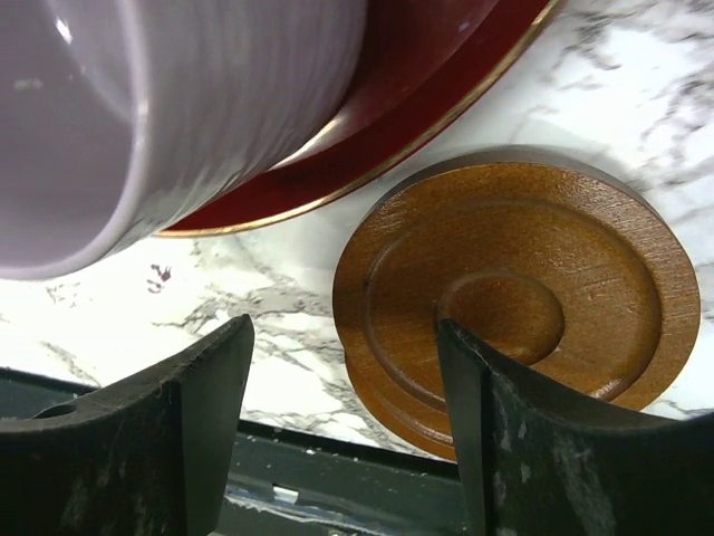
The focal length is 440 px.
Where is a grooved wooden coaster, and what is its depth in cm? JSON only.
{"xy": [547, 257], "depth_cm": 13.2}
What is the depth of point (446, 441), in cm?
18.1
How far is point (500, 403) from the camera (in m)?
0.083
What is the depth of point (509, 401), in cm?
7.9
